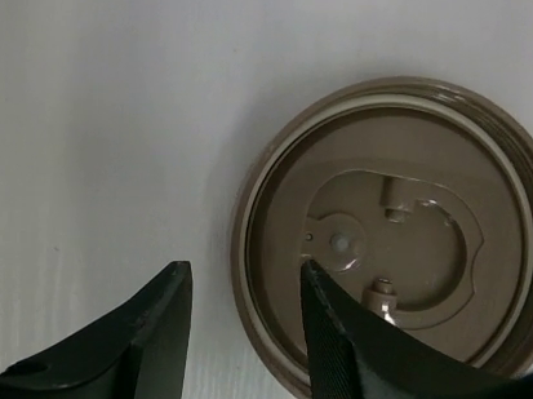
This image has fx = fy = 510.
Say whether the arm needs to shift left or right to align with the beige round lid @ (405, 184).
Right, that's it.

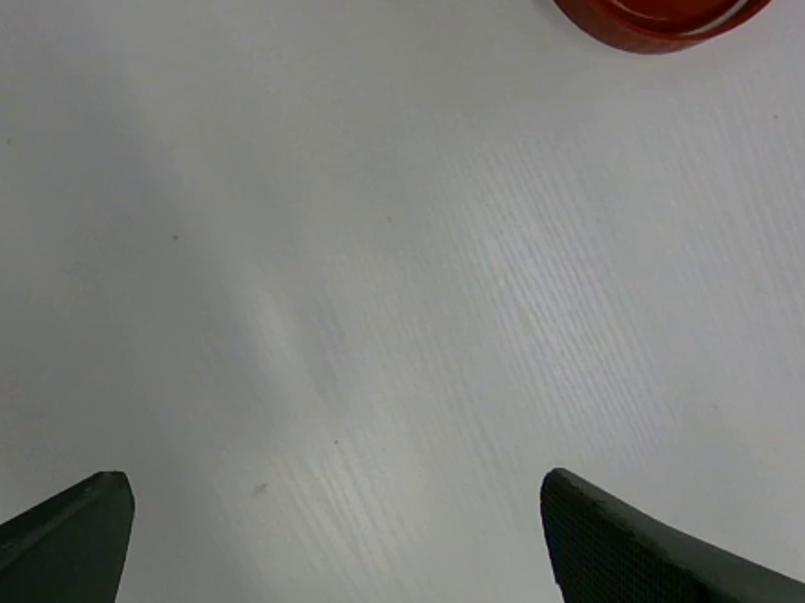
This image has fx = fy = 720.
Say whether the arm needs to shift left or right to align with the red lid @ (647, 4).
Right, that's it.

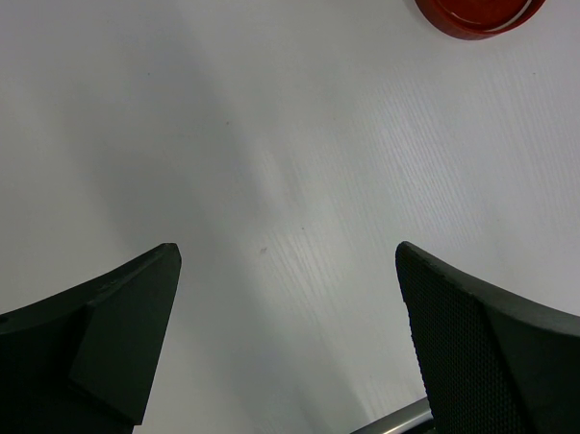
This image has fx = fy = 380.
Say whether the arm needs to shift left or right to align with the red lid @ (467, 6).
Right, that's it.

